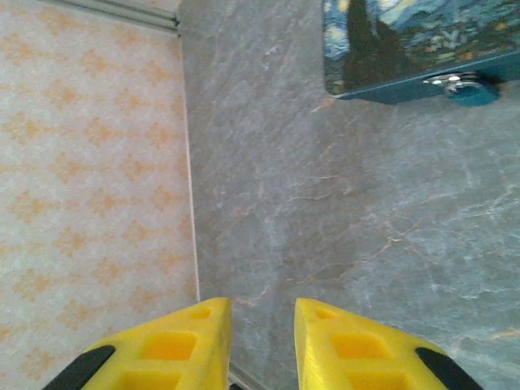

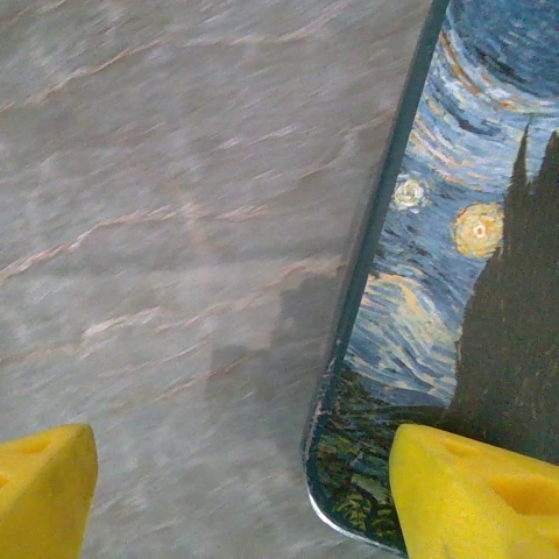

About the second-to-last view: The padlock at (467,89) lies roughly 21.1 cm from the fingertips.
